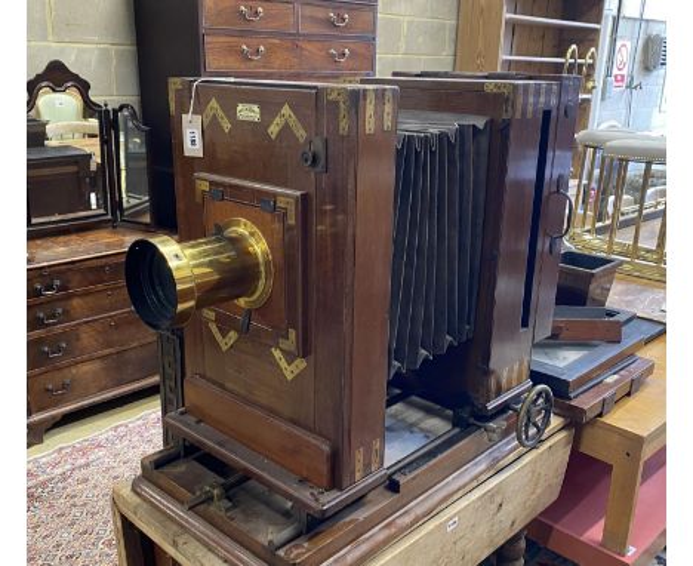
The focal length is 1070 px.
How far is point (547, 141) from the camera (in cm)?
228.7
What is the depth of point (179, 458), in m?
2.232
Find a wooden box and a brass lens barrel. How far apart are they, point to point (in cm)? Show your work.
Wooden box: at (505, 221), depth: about 223.5 cm
Brass lens barrel: at (197, 273), depth: about 188.2 cm
Difference across the image: about 60.4 cm
Depth difference = 223.5 - 188.2 = 35.3 cm
Distance = sqrt(difference across the image^2 + depth difference^2) = sqrt(60.4^2 + 35.3^2) = 70.0 cm
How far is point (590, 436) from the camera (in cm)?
258.7
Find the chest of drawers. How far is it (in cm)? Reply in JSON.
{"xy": [82, 326], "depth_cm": 388.3}
